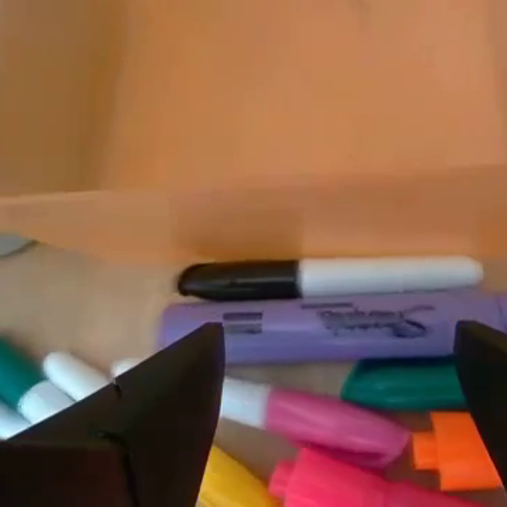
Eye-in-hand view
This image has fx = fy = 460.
Roughly how long would you say the black-capped white marker at (326, 279) is? Round it.
Answer:
I'd guess 9 centimeters.
I need the width of the black-capped white marker at (326, 279). Round it.
Answer:
1 centimeter wide.
If I'm looking through this camera, how far away is the pink marker at (311, 417)? Round it.
Answer:
12 centimeters.
Seen from the camera, which is farther off, the green marker at (3, 364) or the purple marker at (390, 323)?
Answer:
The green marker, I'd say.
